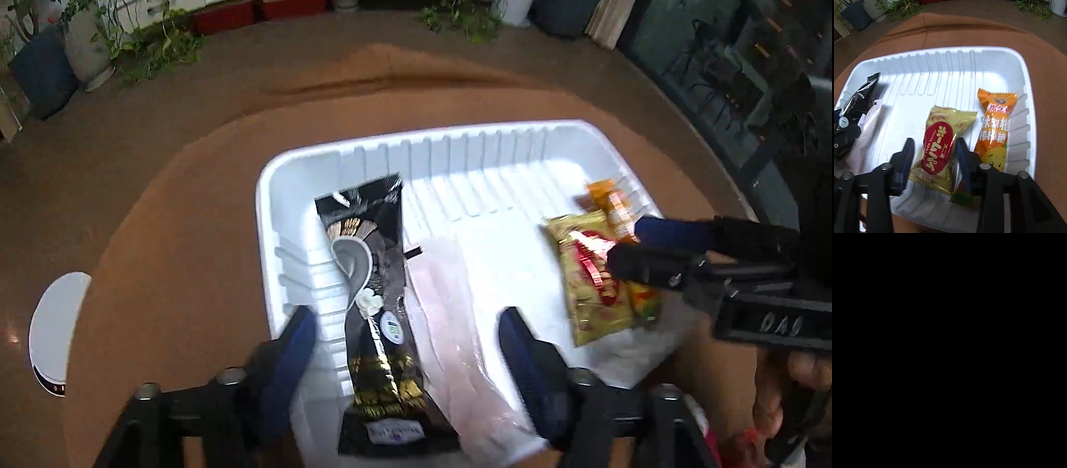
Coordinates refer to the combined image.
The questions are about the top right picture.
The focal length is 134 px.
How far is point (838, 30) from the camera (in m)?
1.890
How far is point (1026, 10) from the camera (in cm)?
90.9
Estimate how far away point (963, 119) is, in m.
0.129
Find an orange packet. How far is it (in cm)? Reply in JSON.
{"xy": [995, 121], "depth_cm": 11.1}
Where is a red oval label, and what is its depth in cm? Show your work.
Location: (943, 143)
Edge pixels: (923, 146), (951, 150)
Apparent size = sqrt((951 - 923)^2 + (150 - 146)^2) = 28 px
Actual size: about 2.5 cm
Depth = focal length * actual size / apparent size = 134 * 2.5 / 28 = 12.0 cm
